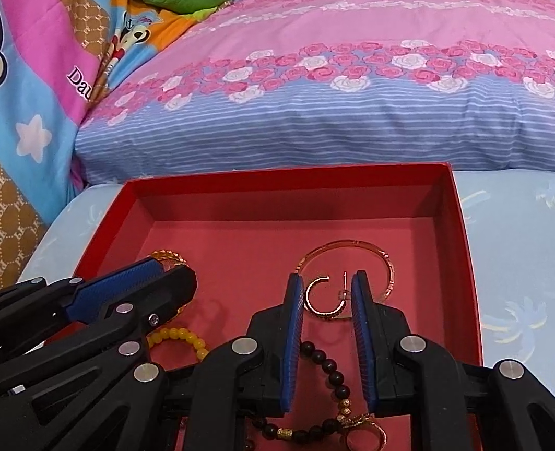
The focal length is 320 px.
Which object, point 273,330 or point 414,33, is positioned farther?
point 414,33

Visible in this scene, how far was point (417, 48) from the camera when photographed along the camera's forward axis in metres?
0.303

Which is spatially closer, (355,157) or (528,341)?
(528,341)

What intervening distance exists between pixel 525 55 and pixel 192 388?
428 millimetres

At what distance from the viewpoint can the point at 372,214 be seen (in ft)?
0.684

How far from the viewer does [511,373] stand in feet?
0.190

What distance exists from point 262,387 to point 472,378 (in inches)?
2.10

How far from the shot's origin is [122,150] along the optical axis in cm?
36.5

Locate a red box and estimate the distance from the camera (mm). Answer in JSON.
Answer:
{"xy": [457, 232], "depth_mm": 145}

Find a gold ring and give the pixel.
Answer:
(367, 438)

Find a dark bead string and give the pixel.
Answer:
(331,376)

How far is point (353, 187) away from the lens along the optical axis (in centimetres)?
19.5

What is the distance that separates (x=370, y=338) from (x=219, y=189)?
16.8 cm

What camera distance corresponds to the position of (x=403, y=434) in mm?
126

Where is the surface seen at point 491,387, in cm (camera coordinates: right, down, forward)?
(5.0, 4.2, 6.0)

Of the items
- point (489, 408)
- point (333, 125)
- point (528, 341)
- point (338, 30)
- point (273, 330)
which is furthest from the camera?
point (338, 30)

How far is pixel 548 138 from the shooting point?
0.194 metres

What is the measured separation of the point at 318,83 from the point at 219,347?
10.95 inches

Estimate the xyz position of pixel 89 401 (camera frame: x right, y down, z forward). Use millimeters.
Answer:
(-47, 42, 60)

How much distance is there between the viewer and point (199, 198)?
0.786 ft

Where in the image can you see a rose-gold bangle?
[379,253]
